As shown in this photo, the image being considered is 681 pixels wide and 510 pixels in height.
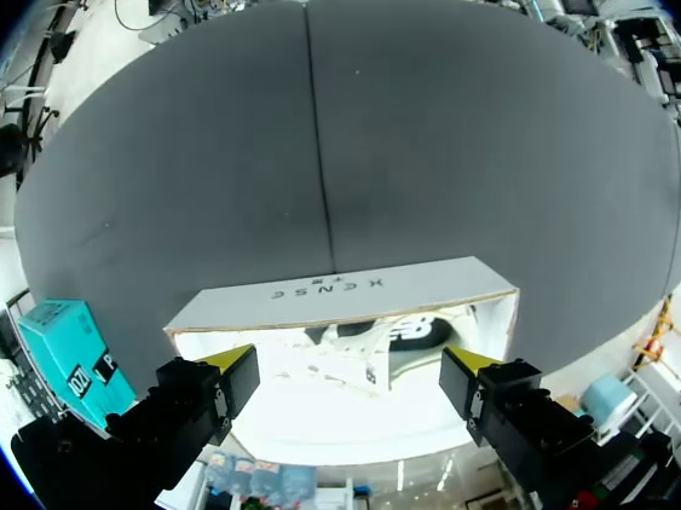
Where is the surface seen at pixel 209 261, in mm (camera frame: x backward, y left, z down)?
(-309, 174, 9)

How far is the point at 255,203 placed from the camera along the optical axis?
11.23 inches

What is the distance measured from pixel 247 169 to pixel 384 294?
20.7 cm

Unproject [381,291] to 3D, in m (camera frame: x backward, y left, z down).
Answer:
(-0.251, -0.041, 0.037)

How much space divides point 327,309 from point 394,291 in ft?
0.22

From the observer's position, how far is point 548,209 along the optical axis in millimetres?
273

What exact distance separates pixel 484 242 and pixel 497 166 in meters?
0.10

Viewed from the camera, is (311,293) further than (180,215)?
No

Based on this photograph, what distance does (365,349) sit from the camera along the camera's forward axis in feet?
0.73

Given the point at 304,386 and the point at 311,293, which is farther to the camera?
the point at 304,386

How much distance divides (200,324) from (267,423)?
26.3 cm

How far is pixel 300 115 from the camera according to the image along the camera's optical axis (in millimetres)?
253

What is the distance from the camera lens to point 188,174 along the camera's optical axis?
10.79 inches

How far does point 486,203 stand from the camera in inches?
10.89

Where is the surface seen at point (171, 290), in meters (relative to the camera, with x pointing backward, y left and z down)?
(-0.325, 0.259, 0.054)

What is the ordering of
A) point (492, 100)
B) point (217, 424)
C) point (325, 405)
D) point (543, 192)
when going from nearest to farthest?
point (217, 424)
point (492, 100)
point (543, 192)
point (325, 405)

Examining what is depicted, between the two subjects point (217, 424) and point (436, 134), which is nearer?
point (217, 424)

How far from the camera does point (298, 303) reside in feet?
0.82

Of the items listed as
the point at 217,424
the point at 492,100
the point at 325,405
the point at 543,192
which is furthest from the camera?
the point at 325,405

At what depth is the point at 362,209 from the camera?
28.5cm

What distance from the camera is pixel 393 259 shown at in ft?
0.99

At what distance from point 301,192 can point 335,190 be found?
0.04m

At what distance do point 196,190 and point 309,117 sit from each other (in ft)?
0.54
